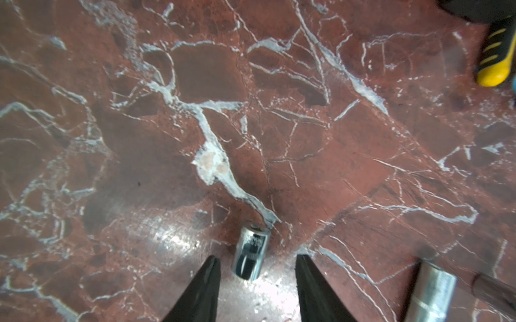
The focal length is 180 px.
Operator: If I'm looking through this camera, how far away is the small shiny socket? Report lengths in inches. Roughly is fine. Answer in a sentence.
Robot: Judging by eye, the small shiny socket is 4 in from the camera.
